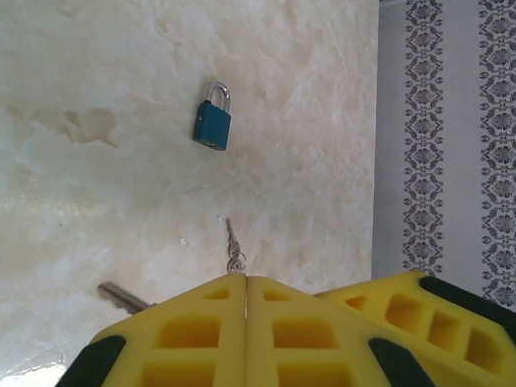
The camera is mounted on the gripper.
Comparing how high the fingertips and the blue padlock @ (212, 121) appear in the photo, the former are lower.
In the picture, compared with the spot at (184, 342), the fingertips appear higher.
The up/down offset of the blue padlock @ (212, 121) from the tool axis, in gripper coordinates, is 6.0 centimetres down.
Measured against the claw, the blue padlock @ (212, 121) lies left.
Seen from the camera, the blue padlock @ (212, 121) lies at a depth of 35.9 centimetres.
